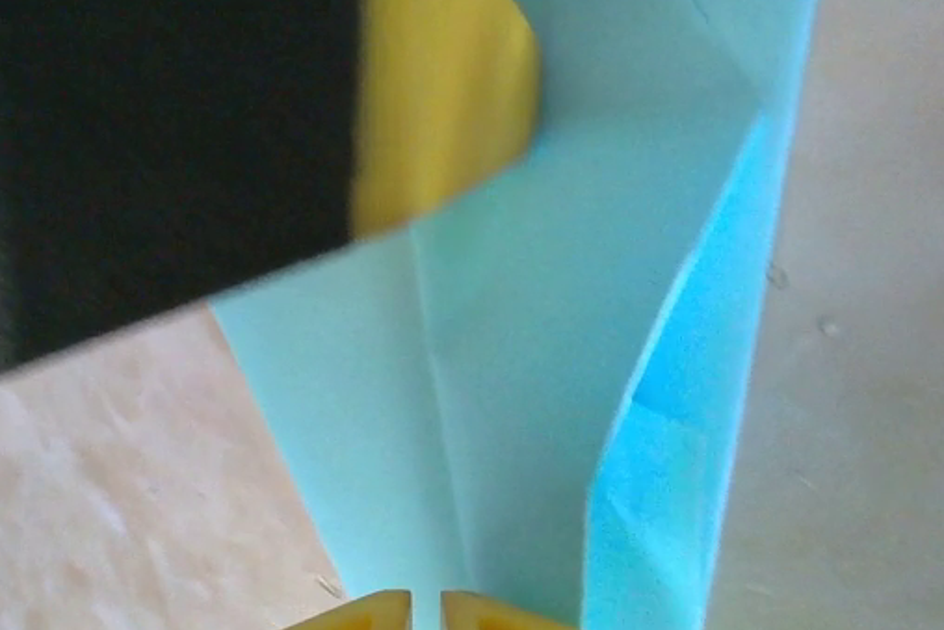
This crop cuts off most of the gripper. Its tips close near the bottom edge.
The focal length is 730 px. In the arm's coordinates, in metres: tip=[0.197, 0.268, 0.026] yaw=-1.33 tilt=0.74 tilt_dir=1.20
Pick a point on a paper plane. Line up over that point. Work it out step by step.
Paper plane: pixel (573, 270)
Spot straight below the gripper: (496, 588)
Gap right in the image ≈ 0.011 m
Gap up in the image ≈ 0.046 m
Image right, in the arm's axes = (cos(yaw), sin(yaw)) = (cos(-1.33), sin(-1.33)) = (0.238, -0.971)
Image up, in the arm's axes = (-sin(yaw), cos(yaw)) = (0.971, 0.238)
Move = gap right × image right + gap up × image up = 0.011 × (0.238, -0.971) + 0.046 × (0.971, 0.238) = (0.047, 0.000) m
Target = tip + move = (0.197, 0.268) + (0.047, 0.000) = (0.244, 0.268) m
Length of the move = √(0.047² + 0.000²) = 0.047 m
Lined up already (within 0.02 m)? 0.047 ≥ 0.02, so no
